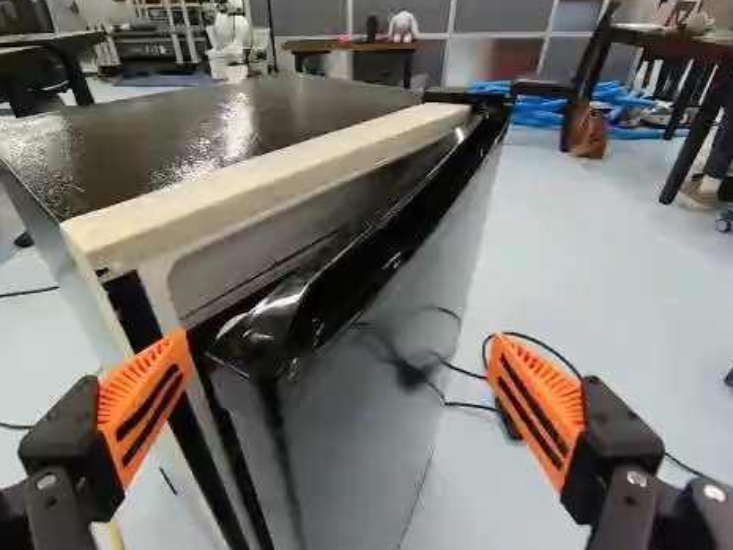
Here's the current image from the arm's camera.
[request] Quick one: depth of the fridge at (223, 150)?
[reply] 1.0 feet
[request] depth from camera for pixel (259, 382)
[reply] 0.6 feet
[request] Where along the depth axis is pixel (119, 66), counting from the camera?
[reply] 14.9 feet
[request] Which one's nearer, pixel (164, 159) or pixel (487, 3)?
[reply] Pixel (164, 159)
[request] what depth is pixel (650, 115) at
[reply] 10.3 feet
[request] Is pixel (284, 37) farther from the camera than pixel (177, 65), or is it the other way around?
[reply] Pixel (177, 65)
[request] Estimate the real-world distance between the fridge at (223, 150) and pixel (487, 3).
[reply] 12.2 feet
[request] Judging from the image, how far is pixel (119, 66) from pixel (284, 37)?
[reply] 10.3 feet
